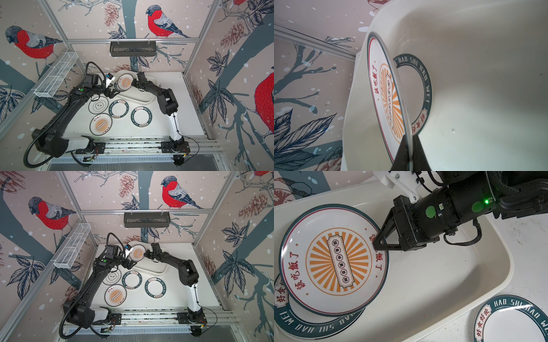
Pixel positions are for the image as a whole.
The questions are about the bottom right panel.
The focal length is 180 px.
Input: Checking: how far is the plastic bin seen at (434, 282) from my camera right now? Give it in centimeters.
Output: Around 40.4 centimeters.
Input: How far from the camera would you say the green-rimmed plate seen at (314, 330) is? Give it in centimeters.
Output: Around 33.2 centimeters.
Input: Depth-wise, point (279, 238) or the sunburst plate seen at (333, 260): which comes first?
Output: The sunburst plate seen at (333, 260).
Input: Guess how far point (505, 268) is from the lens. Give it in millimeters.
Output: Around 343 millimeters.
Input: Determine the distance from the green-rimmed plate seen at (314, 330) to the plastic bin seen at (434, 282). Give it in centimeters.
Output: Around 24.6 centimeters.
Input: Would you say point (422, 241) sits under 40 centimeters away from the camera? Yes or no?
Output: Yes.
